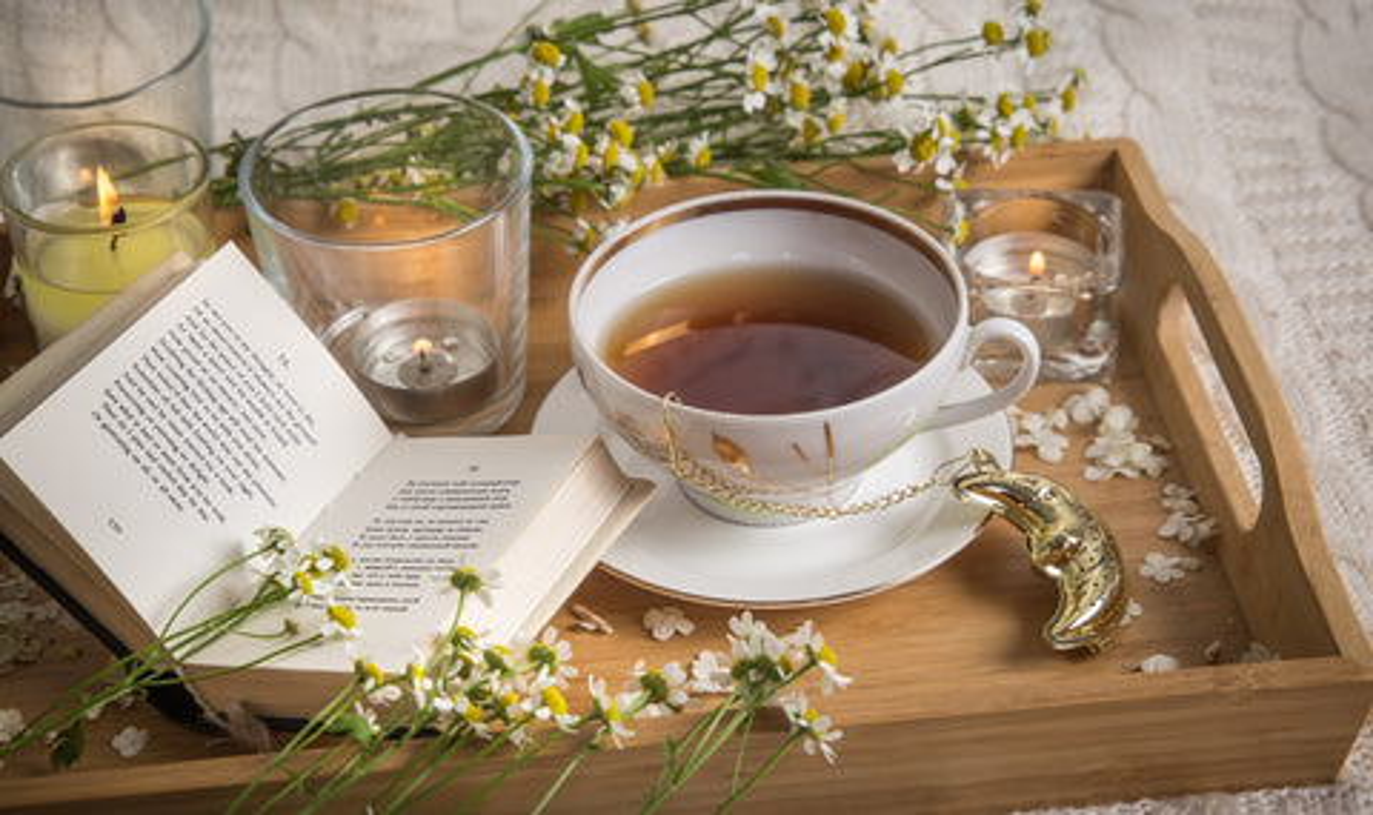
### What does the glass candle holder at (404, 247) measure across? Give it in cm.
about 7.8 cm

### Could you tell me the width of the white teacup? Give it in cm.
about 8.9 cm

### I'm wondering whether the gold crescent moon pendant is less wide than 1 cm.
no

### What's the real length of the gold crescent moon pendant, longest dimension? Give it in cm.
about 5.3 cm

### How about the tealight candle at (1048, 273), does it exceed 3 cm across?
yes

### How long is it, the white teacup? Give it in cm.
about 12.6 cm

